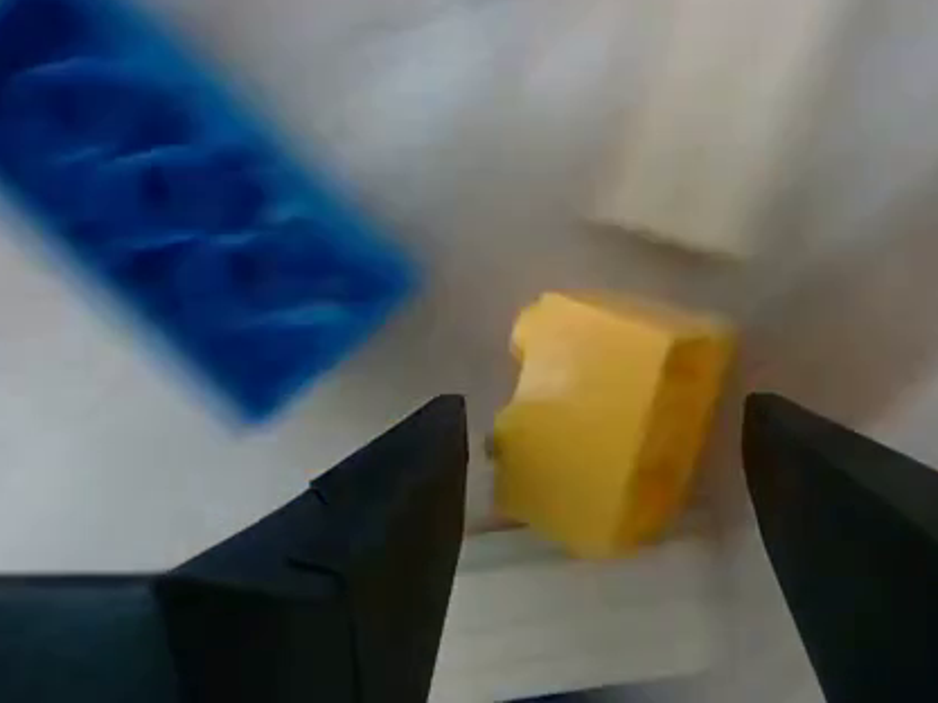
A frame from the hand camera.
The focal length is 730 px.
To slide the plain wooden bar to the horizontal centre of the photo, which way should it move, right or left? Left.
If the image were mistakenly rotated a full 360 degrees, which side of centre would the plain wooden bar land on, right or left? Right.
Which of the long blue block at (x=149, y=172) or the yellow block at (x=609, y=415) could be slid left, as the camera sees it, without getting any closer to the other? The long blue block.
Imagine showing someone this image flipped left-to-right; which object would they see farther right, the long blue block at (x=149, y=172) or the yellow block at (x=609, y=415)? The long blue block.
